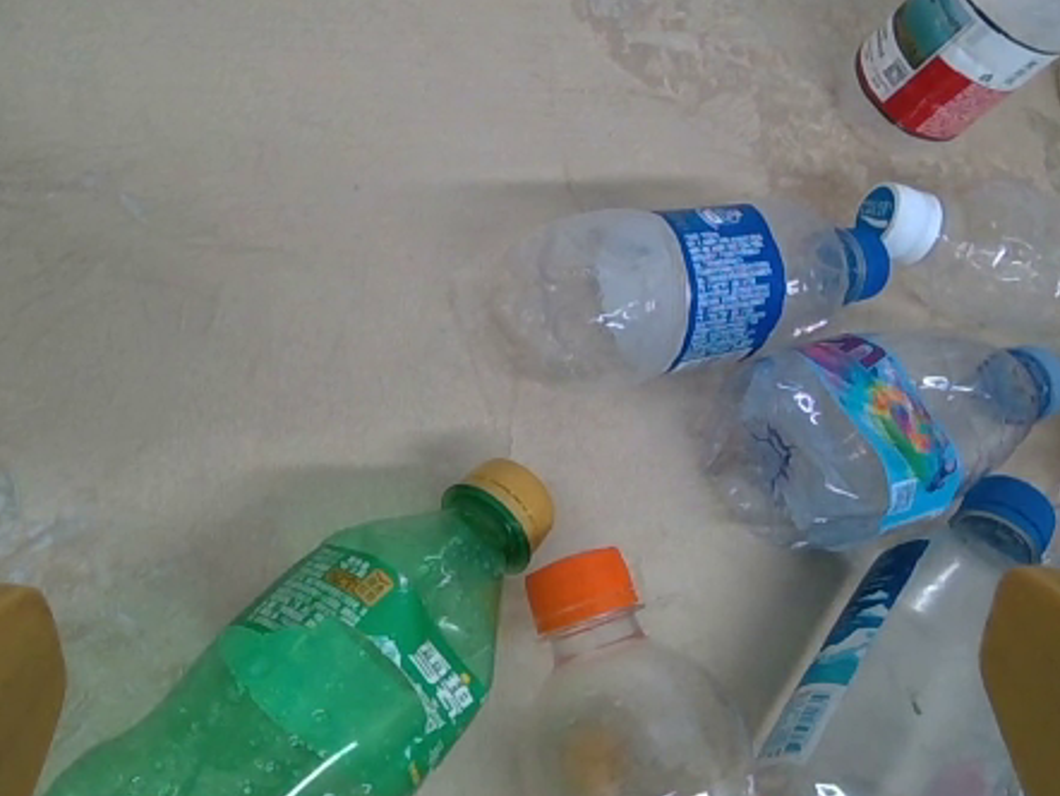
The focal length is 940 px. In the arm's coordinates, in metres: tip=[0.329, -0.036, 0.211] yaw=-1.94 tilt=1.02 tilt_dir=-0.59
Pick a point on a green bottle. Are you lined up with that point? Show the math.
Green bottle: at (334, 694)
Going straight down, the gripper lands at: (296, 725)
Error right in the picture ≈ 0.008 m
Error up in the picture ≈ 0.006 m
Picture right, in the arm's axes = (cos(yaw), sin(yaw)) = (cos(-1.94), sin(-1.94)) = (-0.361, -0.933)
Picture up, in the arm's axes = (-sin(yaw), cos(yaw)) = (0.933, -0.361)
Move = error right × picture right + error up × picture up = 0.008 × (-0.361, -0.933) + 0.006 × (0.933, -0.361) = (0.003, -0.010) m
Target = tip + move = (0.329, -0.036) + (0.003, -0.010) = (0.332, -0.046) m
Distance to move = √(0.003² + (-0.010)²) = 0.010 m
Lined up (within 0.02 m)? 0.010 < 0.02, so yes
